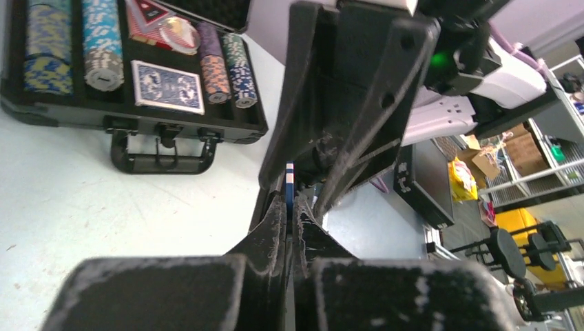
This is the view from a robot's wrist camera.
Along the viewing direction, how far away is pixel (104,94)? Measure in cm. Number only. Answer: 36.9
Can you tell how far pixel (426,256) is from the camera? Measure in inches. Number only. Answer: 31.0
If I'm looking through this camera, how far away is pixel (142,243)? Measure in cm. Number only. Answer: 36.1
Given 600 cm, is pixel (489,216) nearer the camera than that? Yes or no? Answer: yes
